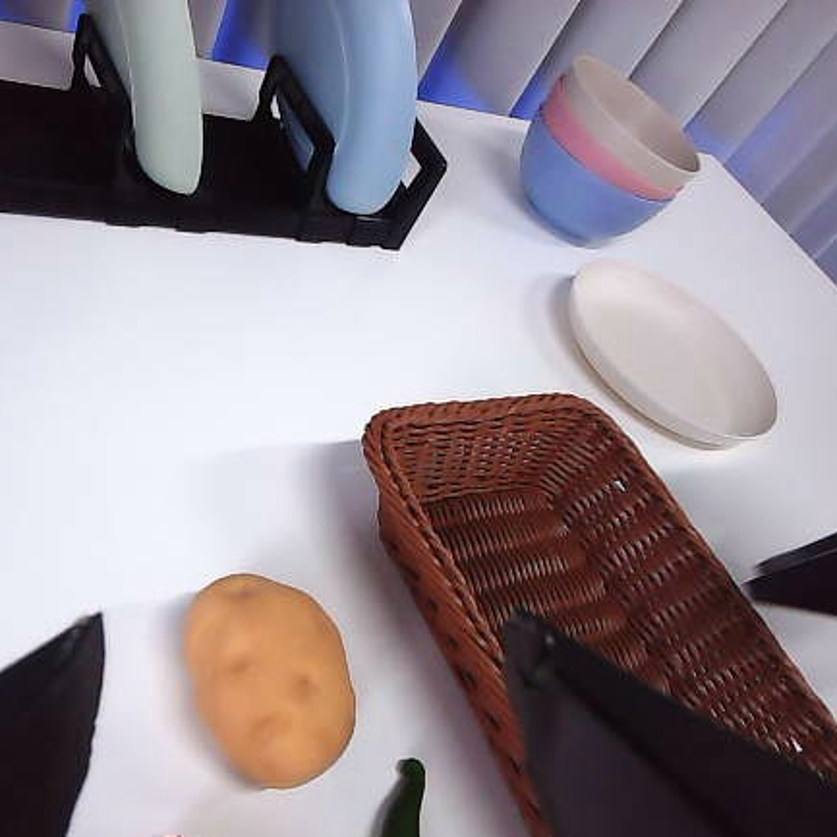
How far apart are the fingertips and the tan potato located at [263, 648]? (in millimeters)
I estimate 218 mm.

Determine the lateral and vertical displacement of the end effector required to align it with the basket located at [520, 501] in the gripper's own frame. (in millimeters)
To line the gripper up with the basket located at [520, 501] in its own frame, it should move 131 mm to the right and 136 mm down.

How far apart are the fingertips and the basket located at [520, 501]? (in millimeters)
I estimate 424 mm.

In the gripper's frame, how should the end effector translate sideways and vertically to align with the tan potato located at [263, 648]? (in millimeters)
You'd move 17 mm to the left and 117 mm down.

